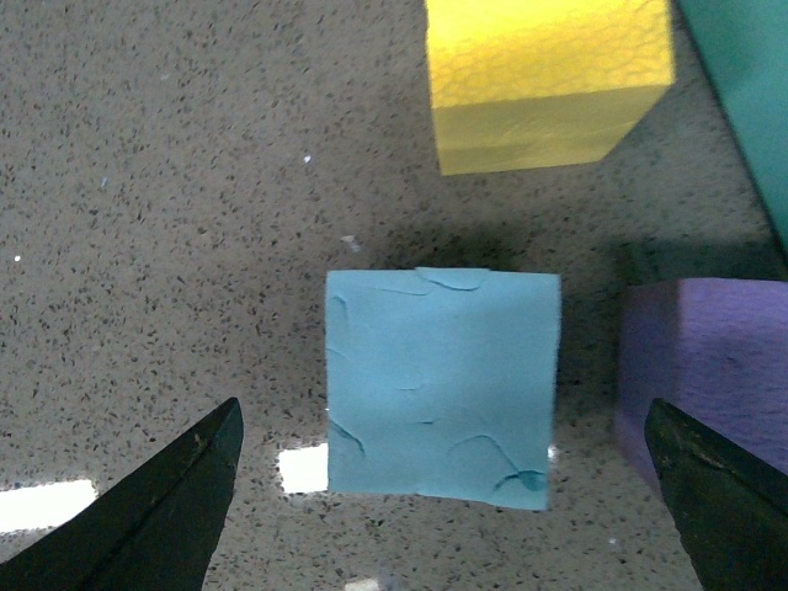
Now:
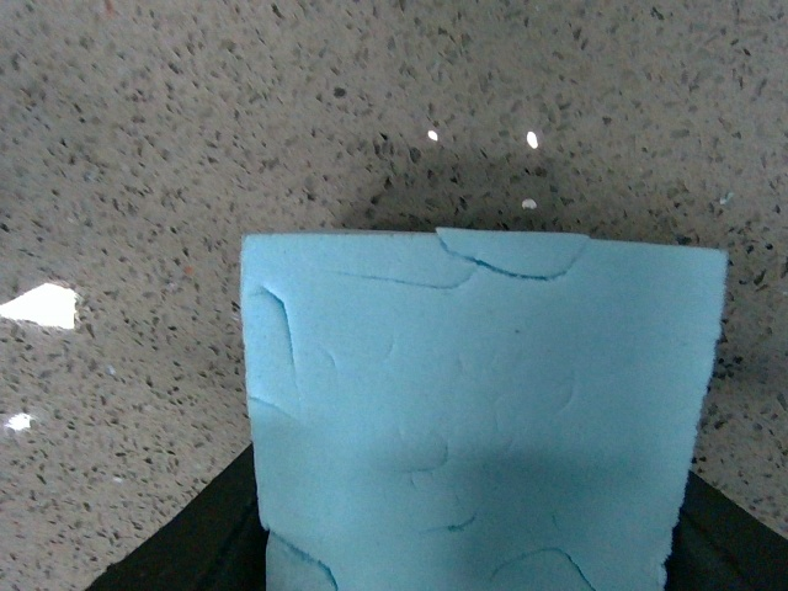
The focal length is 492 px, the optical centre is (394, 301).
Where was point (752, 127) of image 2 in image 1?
[89, 147]
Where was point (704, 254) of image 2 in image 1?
moved
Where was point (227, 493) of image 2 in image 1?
on the gripper
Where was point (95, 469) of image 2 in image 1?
out of view
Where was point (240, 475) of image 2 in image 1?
on the gripper
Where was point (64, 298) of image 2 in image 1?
out of view
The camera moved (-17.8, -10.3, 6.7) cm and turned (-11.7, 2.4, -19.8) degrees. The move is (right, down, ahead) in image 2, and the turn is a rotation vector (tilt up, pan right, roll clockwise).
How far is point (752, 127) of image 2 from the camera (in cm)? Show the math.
Same point in image 1: (89, 147)
Lens distortion: small
Without the rotation = (89, 147) rotated by (11.7, -2.4, 19.8) degrees = (122, -94)
Shift in x = 122 - 752 = -630 px
Pixels from centre = 122 - 394 = -272 px
Depth = (focal length × move right - pixels from centre × move ahead) / shift = (492 × (-17.8) - (-272) × 6.7) / (-630) = (-8757.6 - (-1822.4)) / (-630) = -6935.2 / (-630) = 11.0 cm
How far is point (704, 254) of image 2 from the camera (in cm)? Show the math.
Same point in image 1: it moved, so can't triangulate
Estimated depth ≈ 5.7 cm
